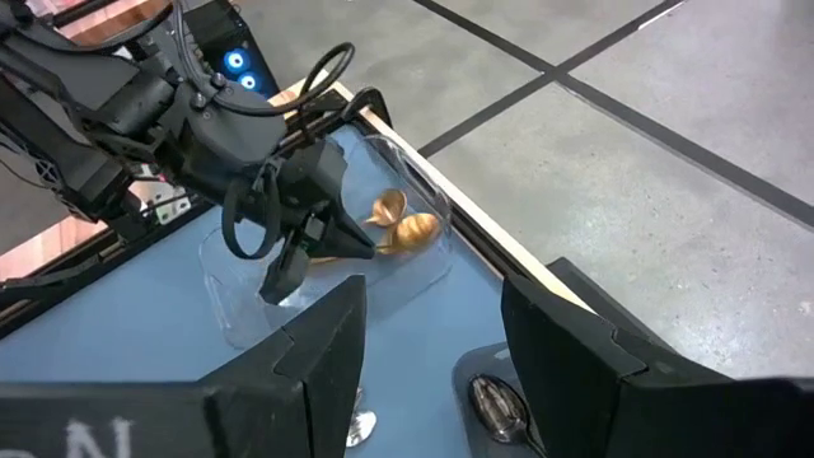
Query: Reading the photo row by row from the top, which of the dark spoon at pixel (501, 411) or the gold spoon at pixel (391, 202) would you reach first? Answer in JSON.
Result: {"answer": "the gold spoon"}
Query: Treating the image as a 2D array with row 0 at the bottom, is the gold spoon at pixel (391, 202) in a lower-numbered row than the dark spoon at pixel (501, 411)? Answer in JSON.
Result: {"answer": "no"}
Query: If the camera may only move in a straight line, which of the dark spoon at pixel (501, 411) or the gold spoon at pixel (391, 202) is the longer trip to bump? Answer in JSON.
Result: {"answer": "the gold spoon"}
